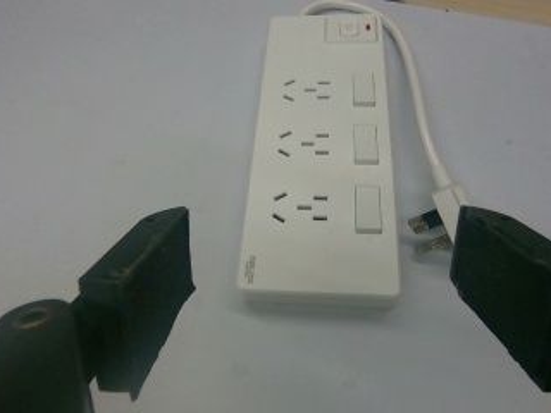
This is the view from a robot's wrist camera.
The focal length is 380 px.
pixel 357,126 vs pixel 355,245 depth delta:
33 millimetres
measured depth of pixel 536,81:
262 millimetres
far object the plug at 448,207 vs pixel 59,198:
Pixel 59,198
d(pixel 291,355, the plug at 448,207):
115 millimetres
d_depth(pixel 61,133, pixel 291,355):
91 millimetres
